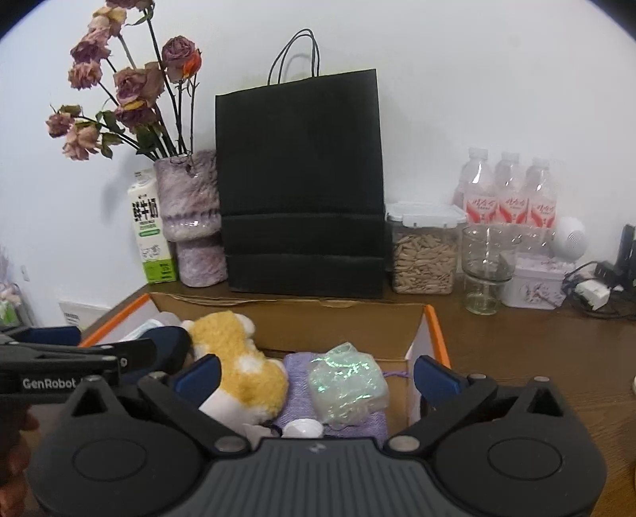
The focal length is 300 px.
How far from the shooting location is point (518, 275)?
35.5 cm

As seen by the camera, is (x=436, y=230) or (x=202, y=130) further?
(x=202, y=130)

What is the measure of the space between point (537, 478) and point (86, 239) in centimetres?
102.2

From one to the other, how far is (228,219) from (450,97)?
417 millimetres

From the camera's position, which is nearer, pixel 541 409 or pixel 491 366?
pixel 541 409

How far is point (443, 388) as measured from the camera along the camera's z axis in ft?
0.333

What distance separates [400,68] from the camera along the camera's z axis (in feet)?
1.232

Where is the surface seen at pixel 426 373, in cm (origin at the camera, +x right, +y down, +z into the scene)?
(4.6, 3.7, 11.8)

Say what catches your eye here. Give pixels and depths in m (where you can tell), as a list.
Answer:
- brown wooden table (517, 346): 0.295 m
- small tin (534, 282): 0.350 m
- purple cloth (296, 391): 0.259 m
- yellow plush toy (238, 358): 0.222 m
- small bottle (302, 428): 0.194 m
- glass cup (486, 266)

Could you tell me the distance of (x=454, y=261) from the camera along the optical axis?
1.312 feet

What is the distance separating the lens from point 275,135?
375 mm

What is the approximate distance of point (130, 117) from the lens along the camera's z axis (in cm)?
30.9

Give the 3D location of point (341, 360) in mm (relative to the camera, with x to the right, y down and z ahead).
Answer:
(17, 55, 218)

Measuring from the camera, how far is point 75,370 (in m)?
0.106

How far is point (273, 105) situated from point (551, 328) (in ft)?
1.640

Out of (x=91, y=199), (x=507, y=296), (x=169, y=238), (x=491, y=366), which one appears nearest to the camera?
(x=491, y=366)

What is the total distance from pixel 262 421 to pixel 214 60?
602mm

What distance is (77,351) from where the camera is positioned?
0.364 feet
